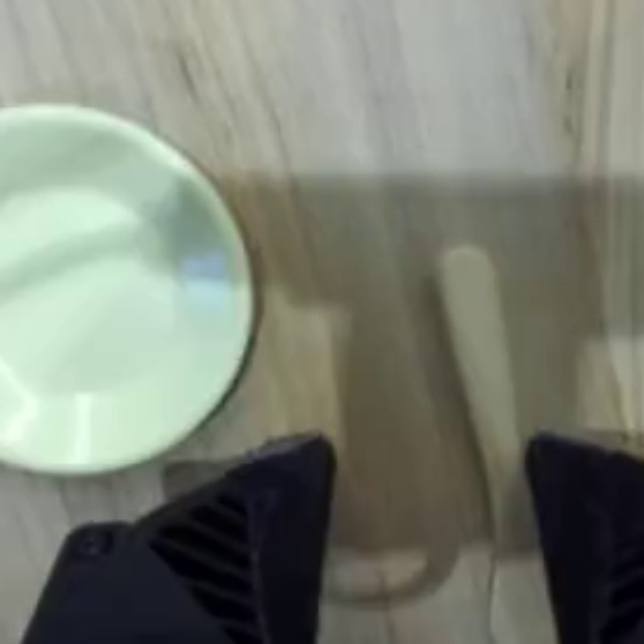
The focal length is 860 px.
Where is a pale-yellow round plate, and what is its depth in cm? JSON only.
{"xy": [57, 286], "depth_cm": 19.0}
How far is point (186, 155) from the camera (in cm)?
19.1
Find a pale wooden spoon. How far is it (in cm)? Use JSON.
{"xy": [478, 387], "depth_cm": 20.7}
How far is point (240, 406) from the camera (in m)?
0.203
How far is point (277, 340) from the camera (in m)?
0.201
